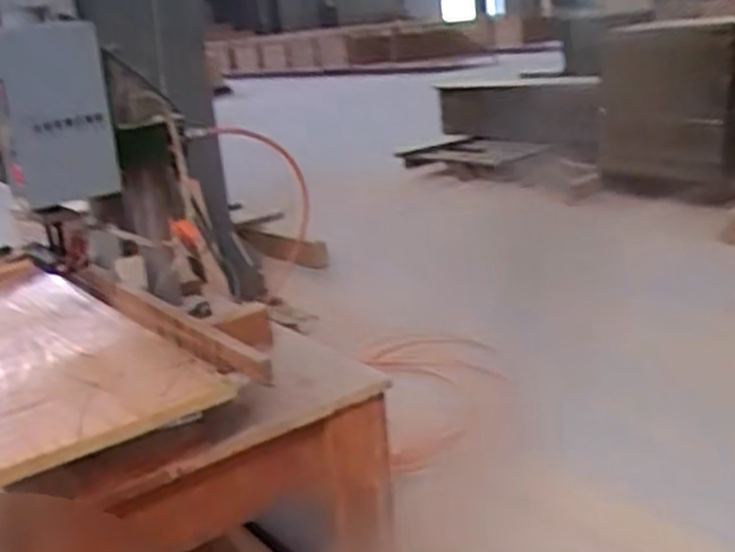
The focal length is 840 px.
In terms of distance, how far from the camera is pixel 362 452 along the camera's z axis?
4.037 ft

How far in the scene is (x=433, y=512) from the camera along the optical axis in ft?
5.666

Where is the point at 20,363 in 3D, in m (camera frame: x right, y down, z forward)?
(-0.493, 0.124, 1.189)

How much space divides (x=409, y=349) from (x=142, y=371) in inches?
47.14

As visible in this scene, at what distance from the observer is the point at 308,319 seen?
94.68 inches

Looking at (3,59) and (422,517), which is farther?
(422,517)

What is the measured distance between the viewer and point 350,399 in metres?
1.185

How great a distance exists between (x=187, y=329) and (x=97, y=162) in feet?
0.823

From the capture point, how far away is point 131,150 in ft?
4.319

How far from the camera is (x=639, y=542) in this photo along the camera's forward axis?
1438 mm

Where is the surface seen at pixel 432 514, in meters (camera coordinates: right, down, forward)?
(0.133, 0.491, 1.727)

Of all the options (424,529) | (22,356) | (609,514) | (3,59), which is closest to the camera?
(3,59)

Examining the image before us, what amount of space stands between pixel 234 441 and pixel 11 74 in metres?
0.559

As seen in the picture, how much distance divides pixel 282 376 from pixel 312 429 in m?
0.091

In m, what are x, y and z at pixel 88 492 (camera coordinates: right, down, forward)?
(-0.419, 0.325, 1.256)

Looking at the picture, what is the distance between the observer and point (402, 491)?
5.818ft

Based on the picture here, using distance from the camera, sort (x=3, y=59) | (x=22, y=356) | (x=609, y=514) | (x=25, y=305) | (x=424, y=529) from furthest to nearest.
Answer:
(x=424, y=529)
(x=609, y=514)
(x=25, y=305)
(x=22, y=356)
(x=3, y=59)

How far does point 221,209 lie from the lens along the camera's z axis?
2.759m

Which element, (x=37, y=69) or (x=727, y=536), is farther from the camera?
(x=727, y=536)

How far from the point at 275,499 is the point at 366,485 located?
0.139 m

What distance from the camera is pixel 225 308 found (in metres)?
1.455

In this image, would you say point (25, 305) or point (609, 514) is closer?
point (25, 305)

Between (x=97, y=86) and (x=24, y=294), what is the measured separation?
0.445 meters
